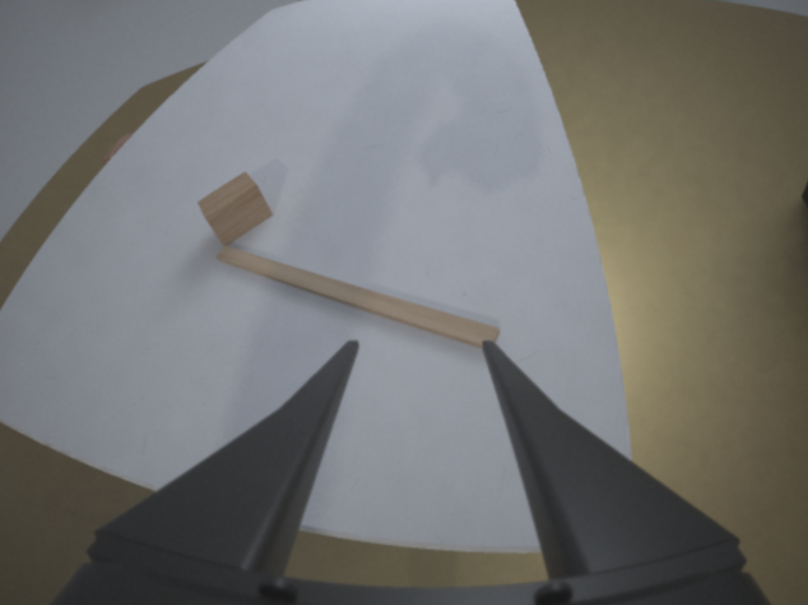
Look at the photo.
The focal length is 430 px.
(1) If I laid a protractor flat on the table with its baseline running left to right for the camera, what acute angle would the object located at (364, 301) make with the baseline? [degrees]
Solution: 28°
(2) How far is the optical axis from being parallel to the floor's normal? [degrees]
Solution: 39°
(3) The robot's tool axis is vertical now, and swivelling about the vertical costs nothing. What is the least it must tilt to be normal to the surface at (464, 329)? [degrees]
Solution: 0°
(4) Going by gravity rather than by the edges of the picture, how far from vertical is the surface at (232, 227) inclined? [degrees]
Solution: 0°
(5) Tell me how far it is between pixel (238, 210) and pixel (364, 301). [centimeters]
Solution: 18 cm
